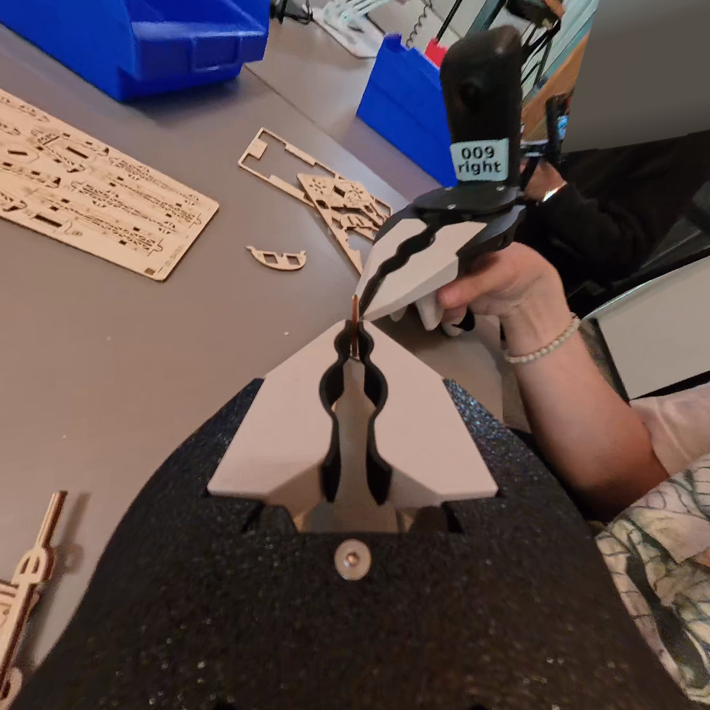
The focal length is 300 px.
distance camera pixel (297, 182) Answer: 29.8 cm
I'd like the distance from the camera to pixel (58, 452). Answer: 11.5 cm
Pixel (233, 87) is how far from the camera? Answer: 33.1 cm
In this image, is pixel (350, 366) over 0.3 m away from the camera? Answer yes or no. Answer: no
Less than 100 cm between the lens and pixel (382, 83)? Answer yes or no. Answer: yes
